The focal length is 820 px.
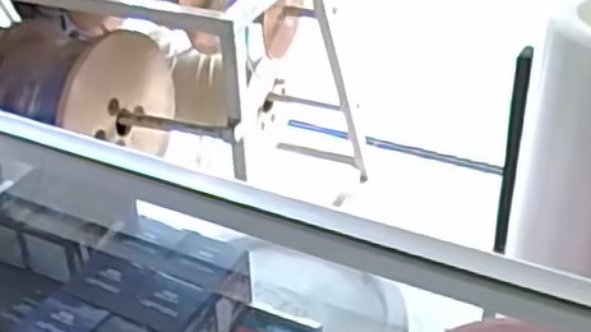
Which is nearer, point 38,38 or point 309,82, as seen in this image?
point 38,38

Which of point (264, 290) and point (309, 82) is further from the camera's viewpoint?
point (309, 82)

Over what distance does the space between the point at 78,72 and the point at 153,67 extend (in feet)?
0.73

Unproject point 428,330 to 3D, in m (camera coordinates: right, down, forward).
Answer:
(0.153, 0.190, 0.957)

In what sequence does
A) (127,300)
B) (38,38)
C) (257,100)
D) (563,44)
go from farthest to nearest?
(257,100) → (38,38) → (563,44) → (127,300)

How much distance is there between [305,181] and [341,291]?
53.31 inches

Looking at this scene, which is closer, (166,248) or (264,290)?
(166,248)

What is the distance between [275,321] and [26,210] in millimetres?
211

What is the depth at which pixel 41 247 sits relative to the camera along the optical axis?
619mm

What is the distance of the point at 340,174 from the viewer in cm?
239.1

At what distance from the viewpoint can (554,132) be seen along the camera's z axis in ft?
3.38

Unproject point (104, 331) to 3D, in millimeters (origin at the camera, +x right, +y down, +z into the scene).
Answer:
(-132, 114, 563)

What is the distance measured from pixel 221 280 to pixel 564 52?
1.800 ft

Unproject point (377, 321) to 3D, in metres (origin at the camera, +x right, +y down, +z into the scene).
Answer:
(0.097, 0.185, 0.983)

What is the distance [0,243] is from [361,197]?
1812 millimetres

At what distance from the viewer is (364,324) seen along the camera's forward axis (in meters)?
0.98

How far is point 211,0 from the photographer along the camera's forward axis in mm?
1567

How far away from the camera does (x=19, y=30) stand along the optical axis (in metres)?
1.58

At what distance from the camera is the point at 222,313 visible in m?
0.62

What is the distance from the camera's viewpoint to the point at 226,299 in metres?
0.62

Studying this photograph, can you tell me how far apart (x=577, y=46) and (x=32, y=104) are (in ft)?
3.15

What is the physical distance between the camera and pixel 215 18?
1.46 meters

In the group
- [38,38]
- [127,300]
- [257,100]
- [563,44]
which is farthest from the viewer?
[257,100]
